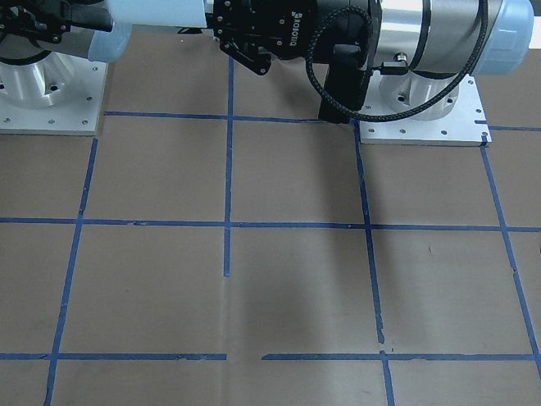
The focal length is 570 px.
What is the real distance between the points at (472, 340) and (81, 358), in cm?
59.3
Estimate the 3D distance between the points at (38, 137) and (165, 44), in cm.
33.3
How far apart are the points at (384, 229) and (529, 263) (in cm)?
24.7
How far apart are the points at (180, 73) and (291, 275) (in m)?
0.510
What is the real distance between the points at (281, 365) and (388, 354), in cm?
16.5
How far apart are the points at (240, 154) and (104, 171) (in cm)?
24.6
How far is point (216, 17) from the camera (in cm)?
53.3
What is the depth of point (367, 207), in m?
0.999
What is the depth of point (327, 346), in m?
0.867
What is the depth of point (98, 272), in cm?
91.0
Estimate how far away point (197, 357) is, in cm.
85.2
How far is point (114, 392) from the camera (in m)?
0.820
